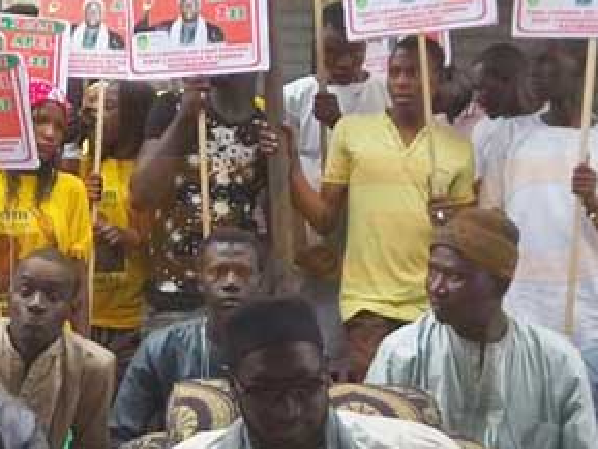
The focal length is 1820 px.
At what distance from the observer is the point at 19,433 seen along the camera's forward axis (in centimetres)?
427

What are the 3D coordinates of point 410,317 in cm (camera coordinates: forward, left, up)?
(679, -41, -35)

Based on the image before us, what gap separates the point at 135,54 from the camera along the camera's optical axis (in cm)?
710

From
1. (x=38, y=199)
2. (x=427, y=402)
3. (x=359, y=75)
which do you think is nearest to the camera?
(x=427, y=402)

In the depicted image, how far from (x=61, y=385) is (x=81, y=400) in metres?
0.11

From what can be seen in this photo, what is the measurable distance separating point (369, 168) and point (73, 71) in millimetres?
1385

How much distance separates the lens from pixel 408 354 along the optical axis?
5720 mm

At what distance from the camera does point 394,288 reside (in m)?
6.85

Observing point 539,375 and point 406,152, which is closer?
point 539,375

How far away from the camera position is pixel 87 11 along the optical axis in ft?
24.7

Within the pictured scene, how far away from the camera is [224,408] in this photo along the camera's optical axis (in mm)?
5019

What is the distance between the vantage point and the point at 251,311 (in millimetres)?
4251

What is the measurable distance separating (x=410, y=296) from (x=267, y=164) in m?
0.74

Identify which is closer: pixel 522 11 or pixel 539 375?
pixel 539 375

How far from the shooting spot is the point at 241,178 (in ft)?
23.0

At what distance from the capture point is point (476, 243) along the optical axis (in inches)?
221

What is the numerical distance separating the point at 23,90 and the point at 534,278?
204 centimetres

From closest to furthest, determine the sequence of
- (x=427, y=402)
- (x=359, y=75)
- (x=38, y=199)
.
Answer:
(x=427, y=402) → (x=38, y=199) → (x=359, y=75)

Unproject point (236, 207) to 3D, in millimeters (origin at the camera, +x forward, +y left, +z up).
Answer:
(6991, 239, 64)

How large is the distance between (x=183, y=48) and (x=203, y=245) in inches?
45.1

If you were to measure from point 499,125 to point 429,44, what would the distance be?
2.06 feet

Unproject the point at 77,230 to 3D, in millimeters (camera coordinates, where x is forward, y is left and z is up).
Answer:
(6711, 822, -23)
